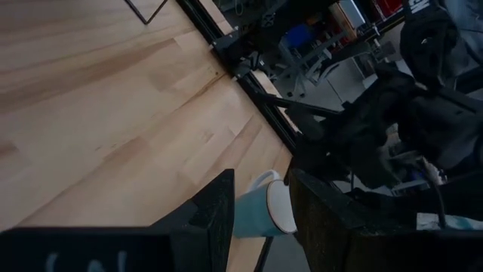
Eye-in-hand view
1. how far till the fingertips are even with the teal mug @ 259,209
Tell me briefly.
Still 9.7 in.
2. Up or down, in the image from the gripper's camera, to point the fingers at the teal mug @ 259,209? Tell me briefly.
Down, in its own frame.
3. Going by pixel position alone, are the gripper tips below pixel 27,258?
No.
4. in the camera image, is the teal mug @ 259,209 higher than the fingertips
No.
